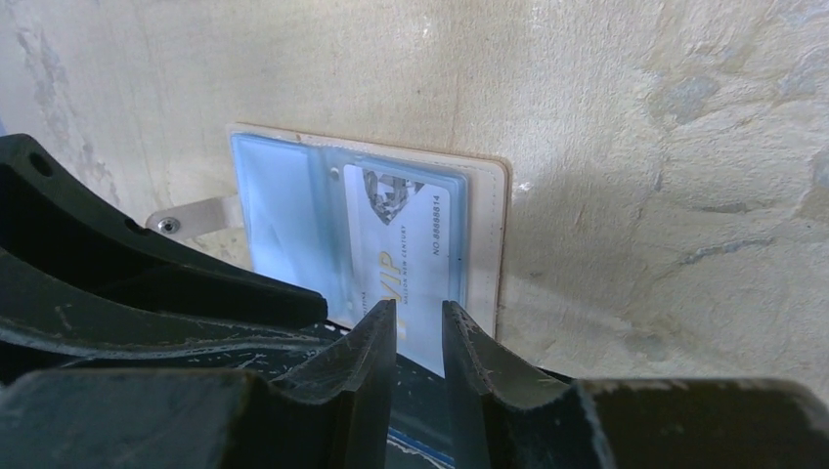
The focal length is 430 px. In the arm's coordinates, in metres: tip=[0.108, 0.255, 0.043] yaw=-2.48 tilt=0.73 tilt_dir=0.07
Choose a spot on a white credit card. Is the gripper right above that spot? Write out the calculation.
White credit card: at (395, 205)
Where the gripper would land: (463, 280)
Offset right in the image ≈ -0.030 m
Offset up in the image ≈ 0.026 m
Image right, in the arm's axes = (cos(yaw), sin(yaw)) = (cos(-2.48), sin(-2.48)) = (-0.789, -0.614)
Image up, in the arm's axes = (-sin(yaw), cos(yaw)) = (0.614, -0.789)
Move = offset right × image right + offset up × image up = -0.030 × (-0.789, -0.614) + 0.026 × (0.614, -0.789) = (0.040, -0.002) m
New position = tip + move = (0.108, 0.255) + (0.040, -0.002) = (0.148, 0.253) m
Length of the move = √(0.040² + (-0.002)²) = 0.040 m
Lined up (within 0.02 m)? 0.040 ≥ 0.02, so no
